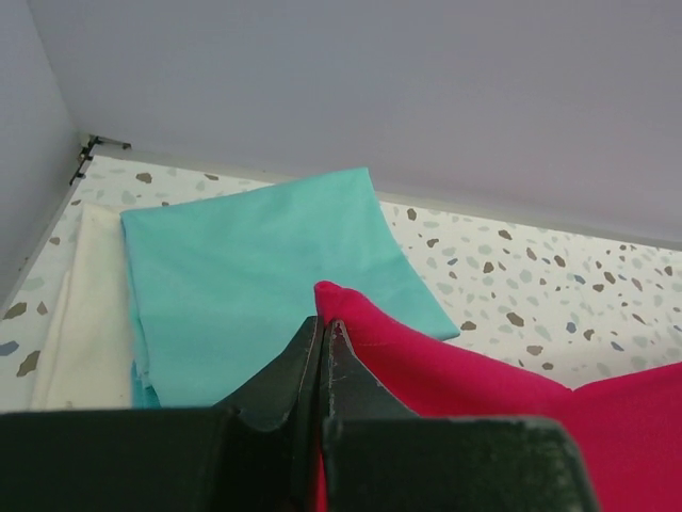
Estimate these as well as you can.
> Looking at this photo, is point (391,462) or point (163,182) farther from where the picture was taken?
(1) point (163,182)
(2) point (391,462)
1
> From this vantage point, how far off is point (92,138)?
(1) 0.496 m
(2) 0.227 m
1
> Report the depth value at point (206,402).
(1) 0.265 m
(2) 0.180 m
1
